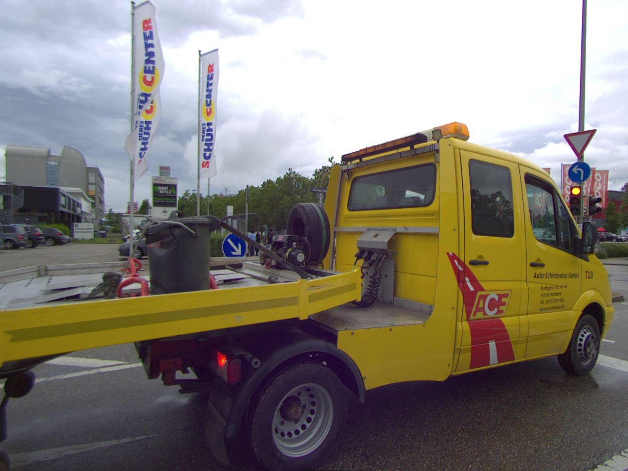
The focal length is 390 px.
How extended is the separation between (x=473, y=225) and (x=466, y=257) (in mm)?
306

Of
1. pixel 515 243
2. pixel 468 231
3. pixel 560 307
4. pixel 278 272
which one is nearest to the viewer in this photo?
pixel 278 272

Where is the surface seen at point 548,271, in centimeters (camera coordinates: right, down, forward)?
(237, 35, 379)

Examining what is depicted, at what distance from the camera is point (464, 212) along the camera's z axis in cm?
318

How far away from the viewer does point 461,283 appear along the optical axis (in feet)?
10.3

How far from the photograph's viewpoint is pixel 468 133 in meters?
3.25

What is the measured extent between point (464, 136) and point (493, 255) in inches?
41.8

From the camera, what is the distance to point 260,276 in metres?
3.20

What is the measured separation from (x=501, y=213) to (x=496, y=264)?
478mm

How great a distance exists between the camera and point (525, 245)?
362 cm

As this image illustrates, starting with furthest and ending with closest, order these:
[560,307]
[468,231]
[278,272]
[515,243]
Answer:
[560,307] > [515,243] > [468,231] > [278,272]

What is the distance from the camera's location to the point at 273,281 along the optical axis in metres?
3.04

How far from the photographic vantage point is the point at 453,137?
10.7ft

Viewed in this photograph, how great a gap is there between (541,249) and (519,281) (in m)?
0.47

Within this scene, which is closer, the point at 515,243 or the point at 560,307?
the point at 515,243

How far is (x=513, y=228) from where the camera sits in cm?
354

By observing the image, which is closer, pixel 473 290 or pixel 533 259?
pixel 473 290

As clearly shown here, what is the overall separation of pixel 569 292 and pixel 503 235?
1274mm

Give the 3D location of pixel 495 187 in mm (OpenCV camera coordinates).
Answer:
(1645, -419, 3427)

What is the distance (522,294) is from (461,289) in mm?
892

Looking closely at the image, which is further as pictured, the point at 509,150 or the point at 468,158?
the point at 509,150

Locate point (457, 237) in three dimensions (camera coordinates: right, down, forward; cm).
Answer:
(119, 1, 315)

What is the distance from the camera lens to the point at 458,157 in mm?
3229
